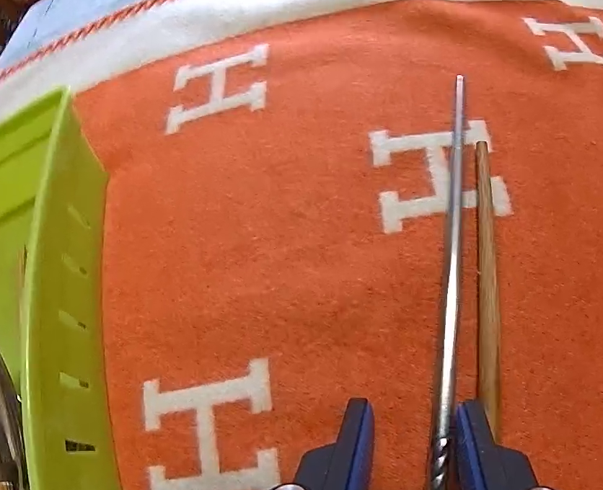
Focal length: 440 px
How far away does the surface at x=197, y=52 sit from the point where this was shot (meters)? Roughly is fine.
0.21 meters.
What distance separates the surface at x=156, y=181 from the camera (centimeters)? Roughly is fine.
18 centimeters.
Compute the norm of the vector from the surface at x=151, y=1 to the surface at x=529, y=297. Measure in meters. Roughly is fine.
0.28 meters.
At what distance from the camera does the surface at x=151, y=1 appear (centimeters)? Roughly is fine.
25 centimeters.
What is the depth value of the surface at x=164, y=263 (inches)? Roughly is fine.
6 inches.
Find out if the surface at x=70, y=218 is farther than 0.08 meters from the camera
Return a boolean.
True
